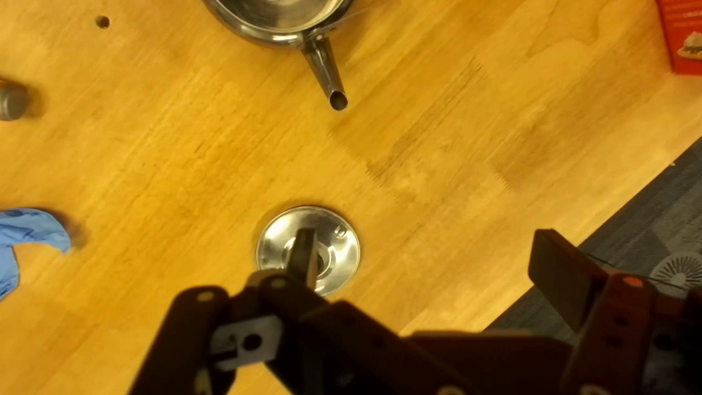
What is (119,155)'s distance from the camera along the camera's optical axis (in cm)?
32.8

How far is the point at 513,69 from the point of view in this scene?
0.347 meters

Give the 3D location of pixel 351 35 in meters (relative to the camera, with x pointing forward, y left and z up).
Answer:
(0.322, 0.001, 0.131)

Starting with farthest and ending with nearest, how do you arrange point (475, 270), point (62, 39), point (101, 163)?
point (475, 270)
point (101, 163)
point (62, 39)

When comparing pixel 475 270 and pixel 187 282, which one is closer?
pixel 187 282

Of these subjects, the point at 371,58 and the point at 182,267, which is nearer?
the point at 371,58

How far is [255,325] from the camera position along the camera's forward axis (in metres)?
0.111

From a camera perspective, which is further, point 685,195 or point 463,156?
point 685,195

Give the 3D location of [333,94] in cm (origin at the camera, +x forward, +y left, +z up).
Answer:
(26.9, 1.3, 7.1)

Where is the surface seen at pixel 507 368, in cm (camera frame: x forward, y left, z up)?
(8.5, -3.3, -3.6)

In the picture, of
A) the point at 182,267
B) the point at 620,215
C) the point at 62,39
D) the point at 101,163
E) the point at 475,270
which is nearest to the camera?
the point at 62,39

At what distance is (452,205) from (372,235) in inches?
3.19

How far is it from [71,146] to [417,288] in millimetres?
329

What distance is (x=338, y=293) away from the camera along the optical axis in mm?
395

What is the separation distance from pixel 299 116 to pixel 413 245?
0.163 meters

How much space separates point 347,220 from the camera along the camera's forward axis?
1.220ft

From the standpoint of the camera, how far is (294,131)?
0.340 meters

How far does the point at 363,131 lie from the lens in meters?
0.347

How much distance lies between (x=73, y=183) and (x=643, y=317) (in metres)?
0.382

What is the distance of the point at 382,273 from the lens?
394 millimetres

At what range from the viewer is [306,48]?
275 millimetres

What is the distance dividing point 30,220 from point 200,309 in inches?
12.40

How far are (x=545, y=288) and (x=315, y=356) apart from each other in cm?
9.7
